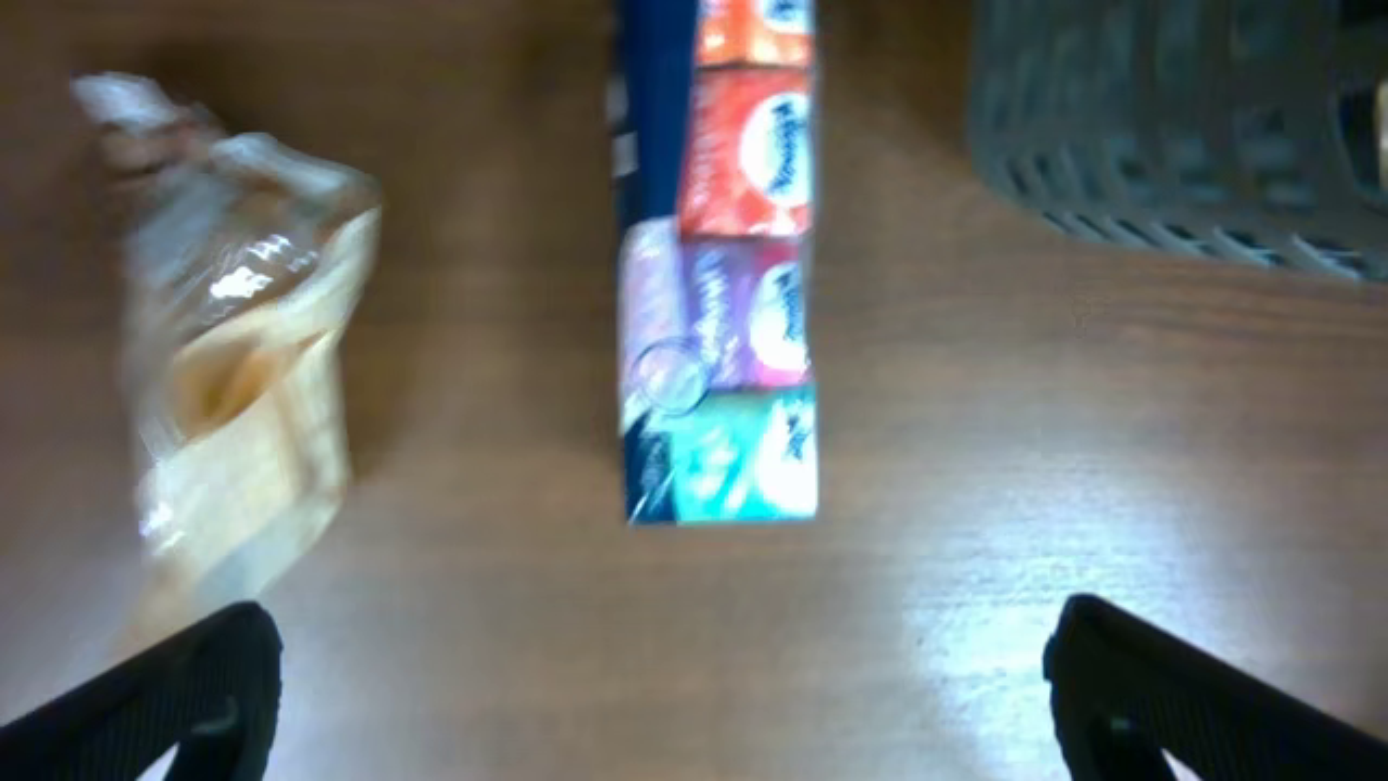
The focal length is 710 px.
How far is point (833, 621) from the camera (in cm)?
34.1
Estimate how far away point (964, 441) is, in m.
0.329
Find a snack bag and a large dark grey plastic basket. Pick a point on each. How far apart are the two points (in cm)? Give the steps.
Snack bag: at (777, 40), depth ≈ 23.0 cm
Large dark grey plastic basket: at (1174, 111), depth ≈ 16.5 cm
Gap across the image ≈ 10.0 cm
Depth gap = 23.0 - 16.5 = 6.5 cm
Straight-line distance = √(gap across the image² + depth gap²) = √(10.0² + 6.5²) = 11.9 cm
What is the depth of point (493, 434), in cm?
30.5
